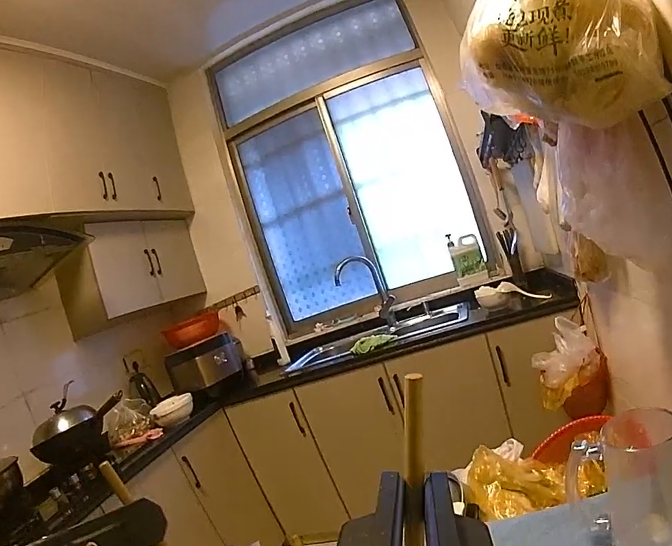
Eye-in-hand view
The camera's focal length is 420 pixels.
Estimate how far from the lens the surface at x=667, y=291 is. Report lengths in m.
Approx. 0.52 meters.
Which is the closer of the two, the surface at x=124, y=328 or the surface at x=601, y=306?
The surface at x=601, y=306.
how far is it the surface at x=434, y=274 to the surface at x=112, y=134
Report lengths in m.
Approx. 1.72 meters.
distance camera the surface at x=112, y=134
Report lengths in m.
Approx. 1.74 meters.
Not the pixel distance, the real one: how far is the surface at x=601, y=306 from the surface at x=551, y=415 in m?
Approx. 0.50 meters.
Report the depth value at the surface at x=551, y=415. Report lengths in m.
Approx. 1.25 meters.
